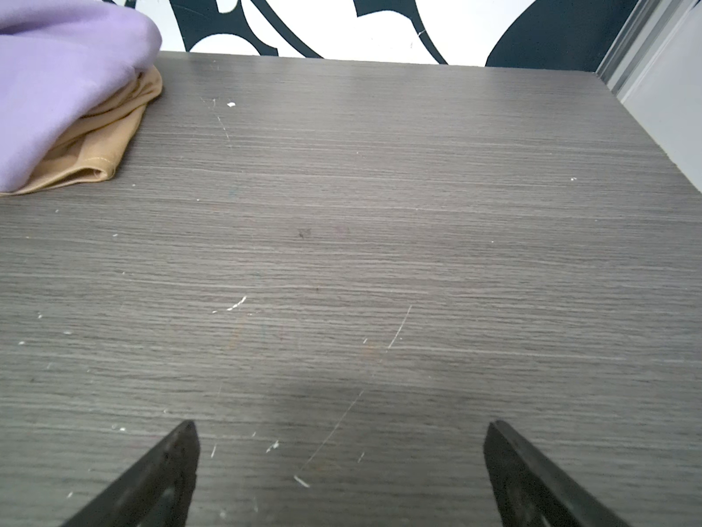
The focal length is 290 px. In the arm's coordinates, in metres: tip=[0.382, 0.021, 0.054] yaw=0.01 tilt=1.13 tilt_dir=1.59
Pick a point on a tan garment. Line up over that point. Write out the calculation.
Tan garment: pixel (84, 156)
Where the gripper would land: (344, 456)
Offset right in the image: about -0.195 m
Offset up in the image: about 0.181 m
Image right, in the arm's axes = (cos(yaw), sin(yaw)) = (cos(0.01), sin(0.01)) = (1.000, 0.010)
Image up, in the arm's axes = (-sin(yaw), cos(yaw)) = (-0.010, 1.000)
Move = offset right * image right + offset up * image up = -0.195 * (1.000, 0.010) + 0.181 * (-0.010, 1.000) = (-0.197, 0.179) m
Goal = tip + move = (0.382, 0.021) + (-0.197, 0.179) = (0.185, 0.200) m
Length of the move = sqrt((-0.197)^2 + 0.179^2) = 0.266 m
Lined up already (within 0.02 m)? 0.266 >= 0.02, so no
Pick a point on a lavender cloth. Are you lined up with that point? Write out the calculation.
Lavender cloth: pixel (37, 59)
Where the gripper would land: (344, 456)
Offset right in the image: about -0.230 m
Offset up in the image: about 0.235 m
Image right, in the arm's axes = (cos(yaw), sin(yaw)) = (cos(0.01), sin(0.01)) = (1.000, 0.010)
Image up, in the arm's axes = (-sin(yaw), cos(yaw)) = (-0.010, 1.000)
Move = offset right * image right + offset up * image up = -0.230 * (1.000, 0.010) + 0.235 * (-0.010, 1.000) = (-0.232, 0.233) m
Goal = tip + move = (0.382, 0.021) + (-0.232, 0.233) = (0.150, 0.254) m
Length of the move = sqrt((-0.232)^2 + 0.233^2) = 0.329 m
Lined up (within 0.02 m)? 0.329 >= 0.02, so no
